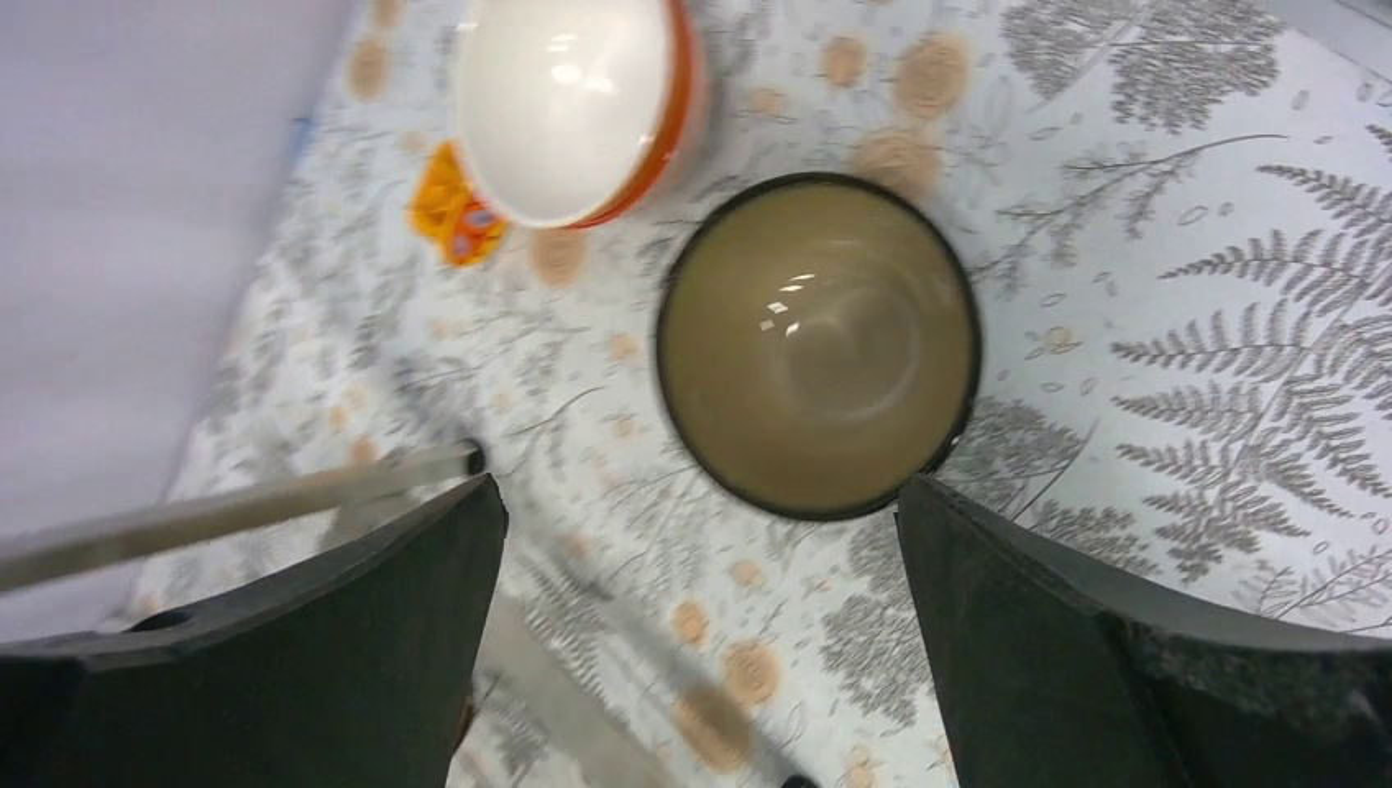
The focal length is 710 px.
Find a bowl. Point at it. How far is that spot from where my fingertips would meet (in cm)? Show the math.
Where the fingertips would meet: at (698, 489), depth ≈ 14.9 cm
Bowl: at (819, 327), depth ≈ 29.4 cm
Forward = object depth - fingertip depth = 29.4 - 14.9 = 14.5 cm
Right of the fingertips ≈ 4.9 cm
Down from the fingertips ≈ -4.9 cm
Distance = sqrt(forward^2 + right^2 + down^2) = sqrt(14.5^2 + 4.9^2 + (-4.9)^2) = 16.1 cm
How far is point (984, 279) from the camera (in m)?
0.280
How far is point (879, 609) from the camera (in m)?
0.313
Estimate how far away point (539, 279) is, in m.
0.396
